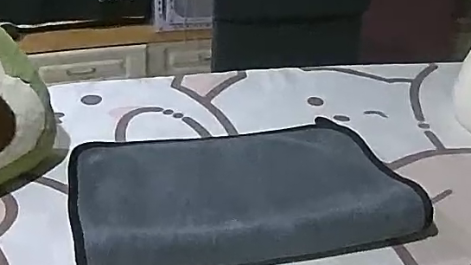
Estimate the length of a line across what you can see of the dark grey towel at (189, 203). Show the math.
Physical size ≈ 29.7 cm
Edge pixels: (70, 216), (408, 181)
Size in the image = √((408 − 70)² + (216 − 181)²) = 340 px
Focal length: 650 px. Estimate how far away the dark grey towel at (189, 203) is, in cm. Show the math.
Distance from the camera = focal length × physical size / size in the image = 650 × 29.7 / 340 = 56.8 cm
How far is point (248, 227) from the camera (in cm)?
51.1
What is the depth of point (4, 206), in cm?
55.6
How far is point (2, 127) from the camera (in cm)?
54.6
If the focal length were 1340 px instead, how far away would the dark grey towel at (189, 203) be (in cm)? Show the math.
Distance from the camera = focal length × physical size / size in the image = 1340 × 29.7 / 340 = 117.1 cm
